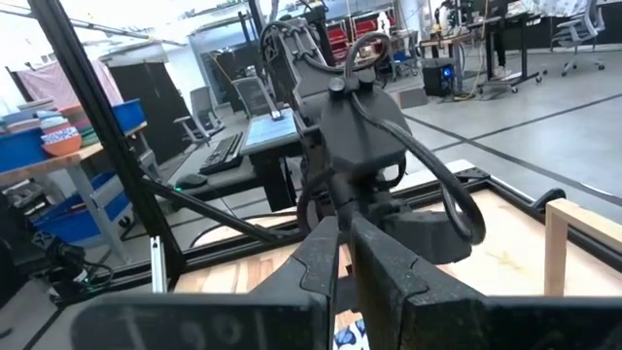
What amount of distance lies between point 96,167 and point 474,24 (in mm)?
5536

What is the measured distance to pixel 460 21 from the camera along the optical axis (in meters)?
5.323

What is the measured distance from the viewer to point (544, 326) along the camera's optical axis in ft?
0.110

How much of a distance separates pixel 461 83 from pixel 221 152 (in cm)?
531.1

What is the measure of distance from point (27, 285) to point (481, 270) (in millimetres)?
3743

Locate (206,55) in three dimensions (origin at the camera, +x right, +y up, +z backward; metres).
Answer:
(-1.730, 1.964, -4.991)

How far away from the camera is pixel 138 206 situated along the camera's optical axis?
64.0 cm

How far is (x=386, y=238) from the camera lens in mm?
86

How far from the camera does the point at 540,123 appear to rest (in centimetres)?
344.5

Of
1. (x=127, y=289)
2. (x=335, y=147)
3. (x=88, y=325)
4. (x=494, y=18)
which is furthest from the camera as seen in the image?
(x=494, y=18)

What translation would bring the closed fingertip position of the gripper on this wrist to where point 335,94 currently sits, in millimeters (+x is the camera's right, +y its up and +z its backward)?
(6, 83, -131)

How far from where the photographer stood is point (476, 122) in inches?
159.39

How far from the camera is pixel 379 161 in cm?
22.3

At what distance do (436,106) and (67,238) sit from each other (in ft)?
16.642

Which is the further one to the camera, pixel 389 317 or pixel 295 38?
pixel 295 38

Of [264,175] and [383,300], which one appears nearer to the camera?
[383,300]

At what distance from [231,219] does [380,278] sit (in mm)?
652

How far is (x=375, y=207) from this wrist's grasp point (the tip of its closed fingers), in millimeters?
164

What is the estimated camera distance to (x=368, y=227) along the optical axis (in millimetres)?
94

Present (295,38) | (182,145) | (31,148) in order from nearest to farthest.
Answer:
(295,38), (31,148), (182,145)

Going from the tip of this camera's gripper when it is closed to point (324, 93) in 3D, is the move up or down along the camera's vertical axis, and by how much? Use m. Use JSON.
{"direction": "up", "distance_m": 0.110}

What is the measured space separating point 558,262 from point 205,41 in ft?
18.420

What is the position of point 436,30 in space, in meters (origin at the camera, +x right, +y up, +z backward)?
(2.160, 2.612, -5.492)

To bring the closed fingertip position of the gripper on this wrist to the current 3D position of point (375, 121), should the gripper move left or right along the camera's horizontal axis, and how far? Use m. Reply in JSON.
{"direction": "right", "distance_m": 0.033}

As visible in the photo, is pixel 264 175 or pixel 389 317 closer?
pixel 389 317

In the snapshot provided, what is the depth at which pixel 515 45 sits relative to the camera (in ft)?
18.064

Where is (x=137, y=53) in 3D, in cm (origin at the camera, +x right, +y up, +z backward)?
(-261.9, 184.4, -459.2)
